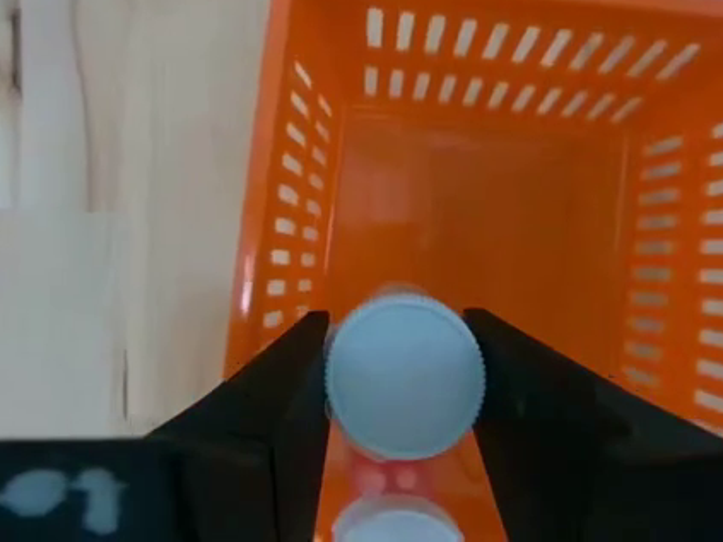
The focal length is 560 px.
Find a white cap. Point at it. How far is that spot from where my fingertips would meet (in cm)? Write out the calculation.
Where the fingertips would meet: at (403, 336), depth ≈ 11.0 cm
White cap: at (404, 356), depth ≈ 8.9 cm
Ahead = object depth - fingertip depth = 8.9 - 11.0 = -2.1 cm
Right of the fingertips ≈ -0.2 cm
Down from the fingertips ≈ 0.0 cm
Distance = sqrt(ahead^2 + right^2 + down^2) = sqrt((-2.1)^2 + (-0.2)^2 + 0.0^2) = 2.1 cm
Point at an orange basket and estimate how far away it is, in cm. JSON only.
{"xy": [540, 147], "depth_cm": 16.5}
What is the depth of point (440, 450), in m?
0.09
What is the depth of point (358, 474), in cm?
16.0
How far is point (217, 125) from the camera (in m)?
0.17
